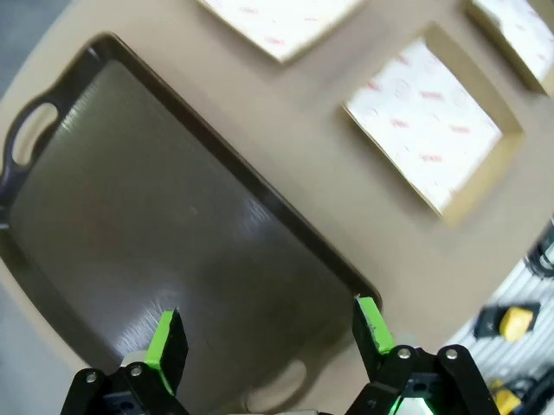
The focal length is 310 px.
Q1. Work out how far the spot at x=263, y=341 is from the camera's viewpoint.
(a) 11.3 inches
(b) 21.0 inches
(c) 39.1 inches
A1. a

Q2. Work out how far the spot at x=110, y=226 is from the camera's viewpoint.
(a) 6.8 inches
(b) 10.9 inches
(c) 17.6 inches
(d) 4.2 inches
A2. b

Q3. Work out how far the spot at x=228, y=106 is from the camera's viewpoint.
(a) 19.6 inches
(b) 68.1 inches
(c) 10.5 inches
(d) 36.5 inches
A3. c

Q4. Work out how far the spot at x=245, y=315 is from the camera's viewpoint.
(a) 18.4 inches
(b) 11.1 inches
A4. b

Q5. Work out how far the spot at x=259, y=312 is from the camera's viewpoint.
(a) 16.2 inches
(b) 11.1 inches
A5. b

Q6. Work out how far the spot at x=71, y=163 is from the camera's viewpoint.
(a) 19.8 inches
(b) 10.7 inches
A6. b

